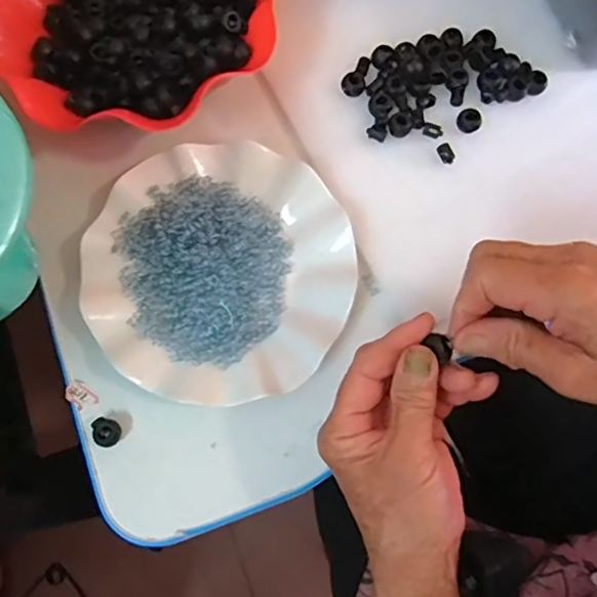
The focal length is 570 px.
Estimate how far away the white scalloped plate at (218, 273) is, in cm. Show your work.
Endpoints: (80, 273), (357, 273)
Physical size: about 19.1 cm
Size in the image = 357 - 80 = 277 px
Depth = focal length * physical size / size in the image = 570 * 19.1 / 277 = 39.3 cm
